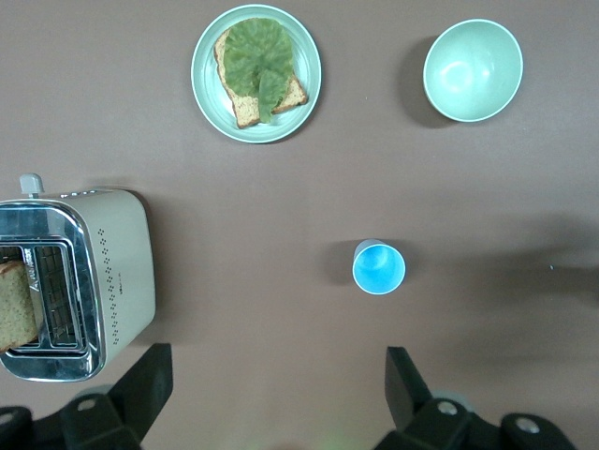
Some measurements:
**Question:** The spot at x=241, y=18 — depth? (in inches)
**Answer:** 21.3

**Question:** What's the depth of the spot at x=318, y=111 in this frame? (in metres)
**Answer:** 0.576

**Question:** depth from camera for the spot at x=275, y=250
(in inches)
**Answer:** 24.5

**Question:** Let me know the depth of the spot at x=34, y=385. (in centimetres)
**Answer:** 70.0

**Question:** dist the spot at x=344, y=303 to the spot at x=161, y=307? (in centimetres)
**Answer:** 33.0

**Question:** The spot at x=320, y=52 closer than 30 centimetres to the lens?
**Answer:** No.

